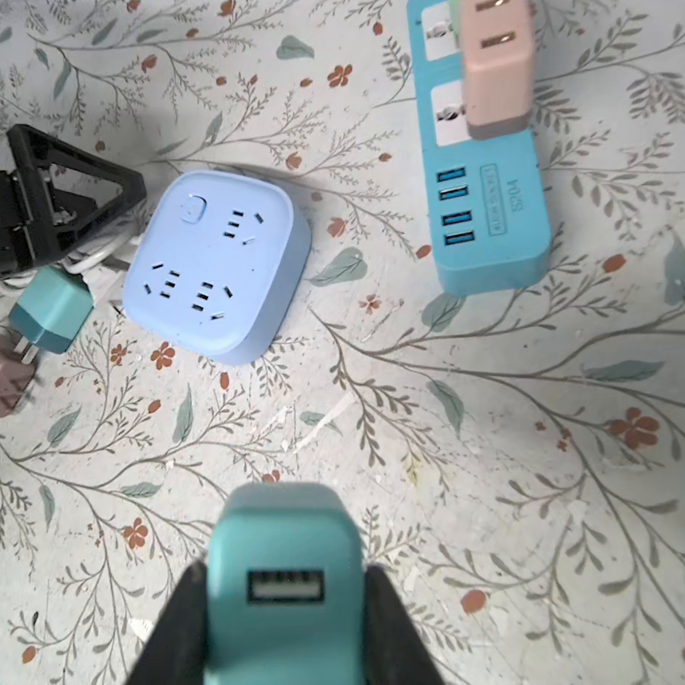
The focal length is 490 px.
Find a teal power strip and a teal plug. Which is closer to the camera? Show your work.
Teal power strip: at (491, 226), depth ≈ 21.7 cm
Teal plug: at (281, 683), depth ≈ 7.7 cm
Comparison: 7.7 < 21.7
Closer: teal plug
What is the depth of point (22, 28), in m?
0.49
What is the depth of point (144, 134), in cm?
37.3
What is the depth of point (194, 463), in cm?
27.6
